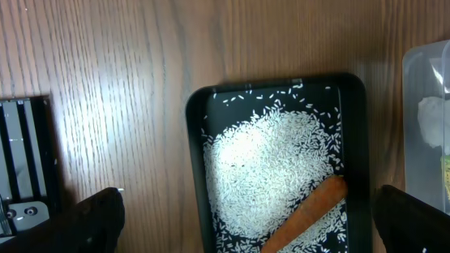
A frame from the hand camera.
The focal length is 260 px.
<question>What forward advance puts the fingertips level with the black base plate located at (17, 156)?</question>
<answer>About 0.14 meters, forward only.</answer>
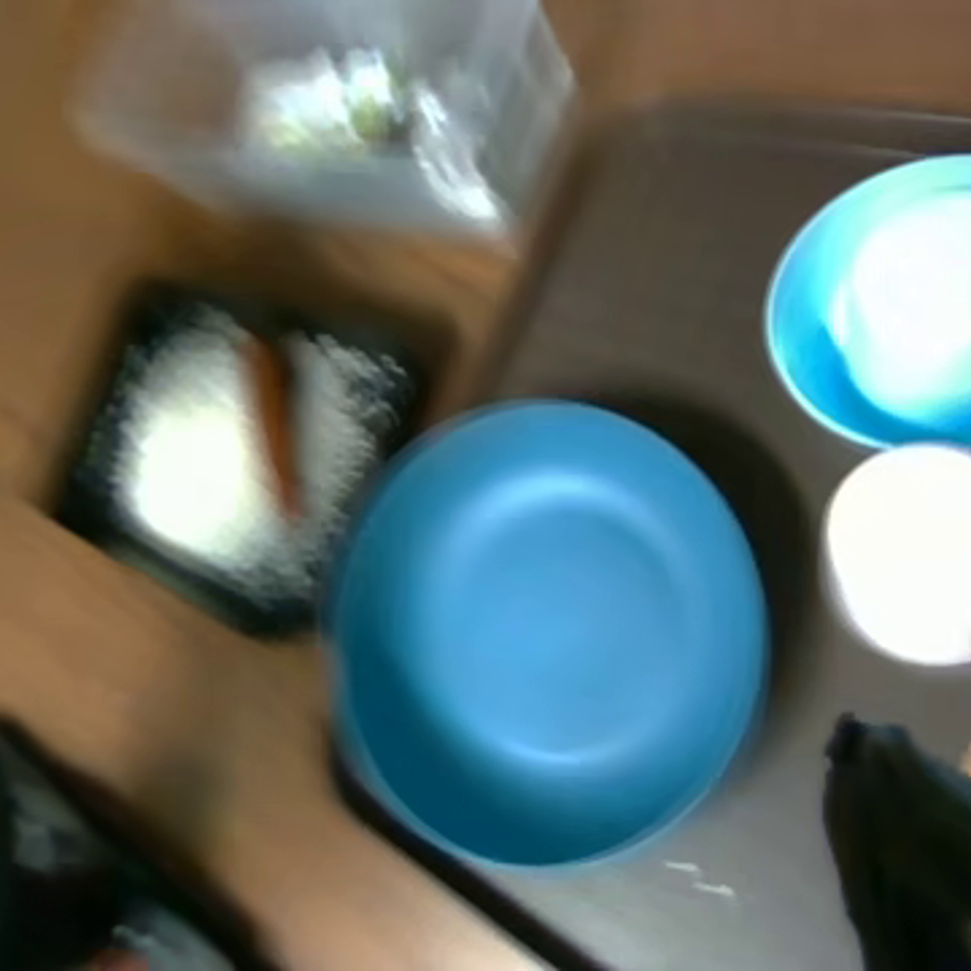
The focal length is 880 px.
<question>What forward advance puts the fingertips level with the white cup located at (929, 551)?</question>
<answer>About 0.17 meters, forward only.</answer>
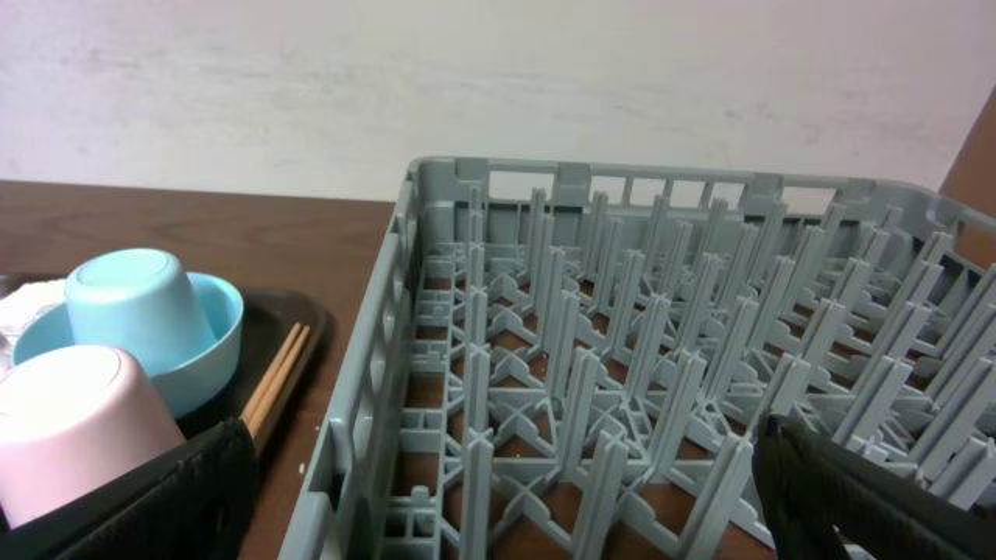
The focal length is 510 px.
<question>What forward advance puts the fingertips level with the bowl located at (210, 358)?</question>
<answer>About 0.17 meters, forward only.</answer>
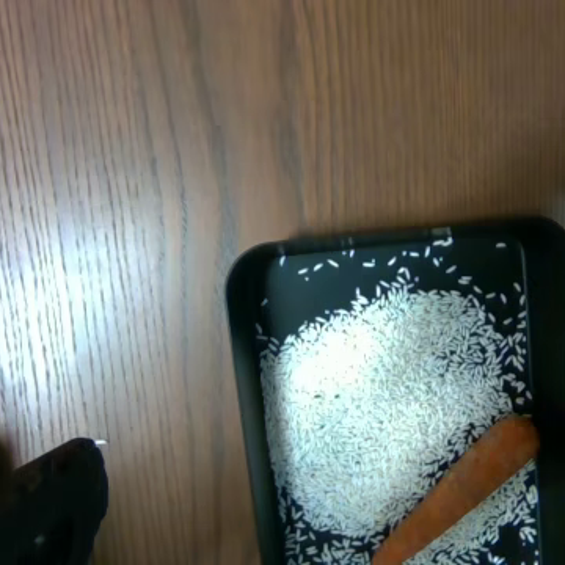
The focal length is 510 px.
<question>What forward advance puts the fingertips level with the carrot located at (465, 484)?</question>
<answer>About 0.15 meters, forward only.</answer>
